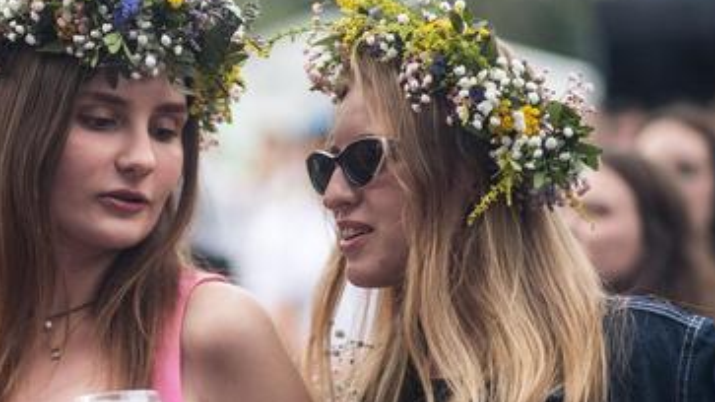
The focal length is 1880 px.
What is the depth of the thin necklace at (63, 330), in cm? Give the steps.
Edge pixels: (88, 299), (54, 361)
Actual size ≈ 12.8 cm
Apparent size = √((88 - 54)² + (361 - 299)²) = 71 px
Distance = focal length · actual size / apparent size = 1880 · 12.8 / 71 = 338.9 cm
